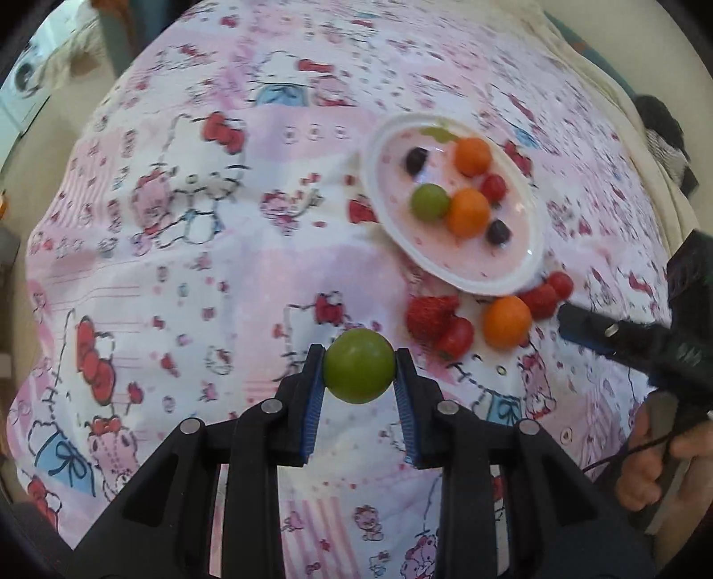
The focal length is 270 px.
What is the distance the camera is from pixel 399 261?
202mm

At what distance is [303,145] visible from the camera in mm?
210

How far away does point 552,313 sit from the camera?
214 millimetres

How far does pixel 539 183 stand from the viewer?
273 millimetres

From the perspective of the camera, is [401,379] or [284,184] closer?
[401,379]

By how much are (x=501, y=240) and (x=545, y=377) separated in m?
0.138

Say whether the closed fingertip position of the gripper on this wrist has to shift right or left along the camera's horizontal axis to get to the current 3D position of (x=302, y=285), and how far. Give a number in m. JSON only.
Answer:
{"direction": "left", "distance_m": 0.035}

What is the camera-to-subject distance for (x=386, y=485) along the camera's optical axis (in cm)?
13.2

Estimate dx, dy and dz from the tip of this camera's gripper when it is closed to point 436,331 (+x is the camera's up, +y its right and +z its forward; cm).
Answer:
(0.4, 5.3, 5.0)

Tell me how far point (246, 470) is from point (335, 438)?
4.72 inches

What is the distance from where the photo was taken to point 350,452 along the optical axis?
149 millimetres

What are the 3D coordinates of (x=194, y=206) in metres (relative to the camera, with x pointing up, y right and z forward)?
(0.061, -0.128, 0.180)

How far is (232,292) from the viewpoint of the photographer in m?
0.159

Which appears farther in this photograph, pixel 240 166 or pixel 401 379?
pixel 240 166

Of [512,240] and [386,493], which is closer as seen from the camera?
[386,493]

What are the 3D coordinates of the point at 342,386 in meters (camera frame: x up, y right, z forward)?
(-0.040, -0.006, 0.103)

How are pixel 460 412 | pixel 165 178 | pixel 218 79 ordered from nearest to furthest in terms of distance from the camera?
pixel 460 412, pixel 165 178, pixel 218 79

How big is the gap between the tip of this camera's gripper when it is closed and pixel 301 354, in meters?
0.048

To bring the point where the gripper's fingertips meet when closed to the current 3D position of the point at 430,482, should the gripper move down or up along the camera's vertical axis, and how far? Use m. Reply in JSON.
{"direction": "down", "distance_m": 0.091}

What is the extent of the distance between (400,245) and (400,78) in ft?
0.818

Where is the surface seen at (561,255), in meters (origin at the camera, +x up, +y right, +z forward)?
(0.034, 0.230, 0.248)

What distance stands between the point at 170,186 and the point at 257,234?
88 millimetres

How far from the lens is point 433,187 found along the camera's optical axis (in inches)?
8.23

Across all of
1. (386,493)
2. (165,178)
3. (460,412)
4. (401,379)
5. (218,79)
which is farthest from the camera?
(218,79)

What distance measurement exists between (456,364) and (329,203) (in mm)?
156

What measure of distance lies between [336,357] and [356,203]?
0.458ft

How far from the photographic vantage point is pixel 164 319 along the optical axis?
0.457ft
